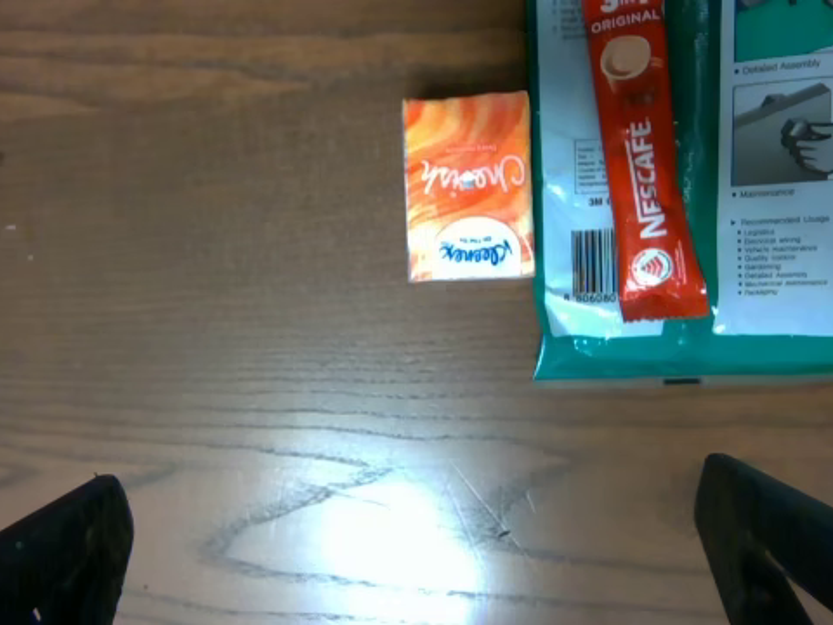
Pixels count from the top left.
Operator: need width of the orange box
In centimeters, please. Just the number.
Robot: 4.9
Operator: Report the longest visible dimension of the orange box. In centimeters, please. Just the number.
Robot: 7.1
